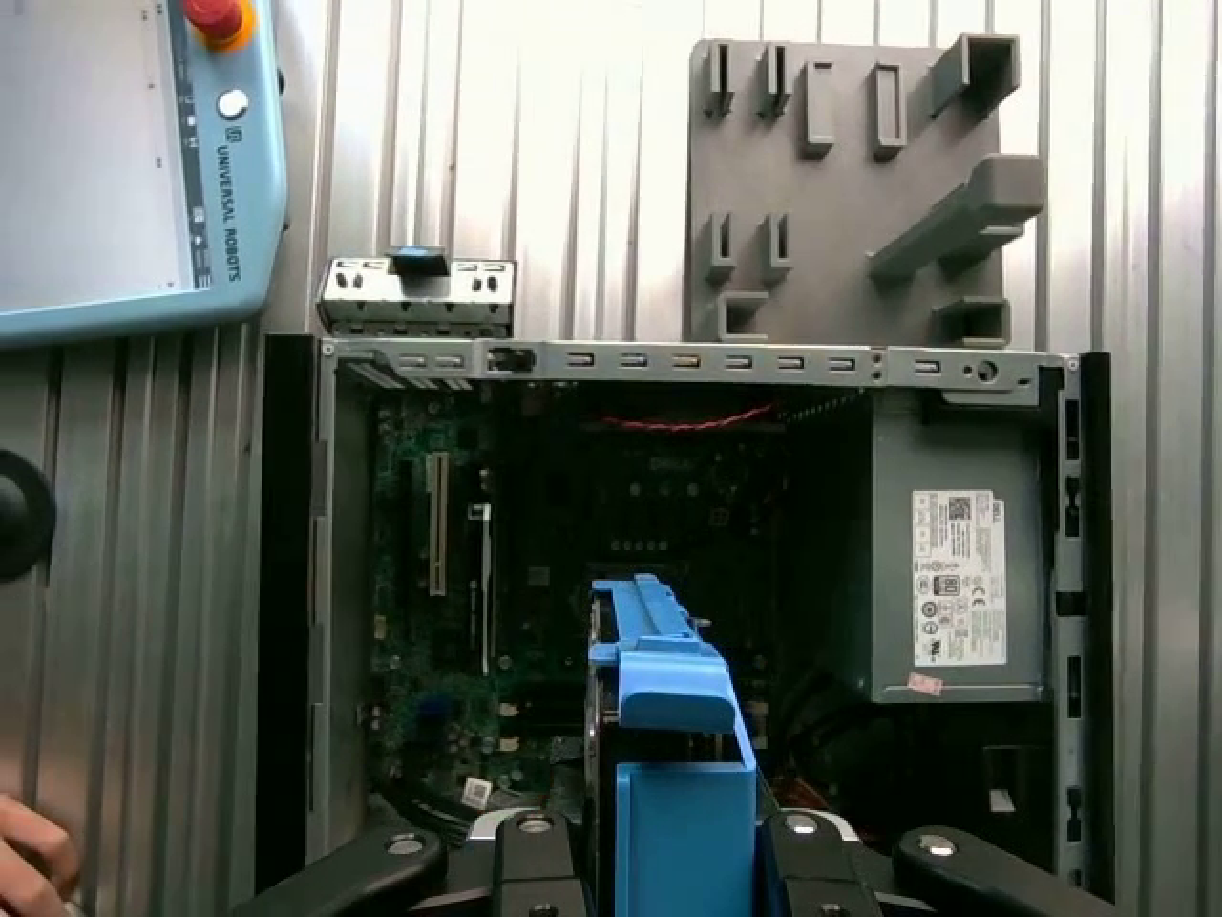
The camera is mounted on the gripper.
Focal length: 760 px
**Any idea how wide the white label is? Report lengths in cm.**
around 4.2 cm

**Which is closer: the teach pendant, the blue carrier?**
the blue carrier

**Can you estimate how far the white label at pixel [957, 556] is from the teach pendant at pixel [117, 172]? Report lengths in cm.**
around 50.6 cm

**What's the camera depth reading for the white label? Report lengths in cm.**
around 33.3 cm

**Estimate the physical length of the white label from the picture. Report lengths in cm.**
around 7.7 cm

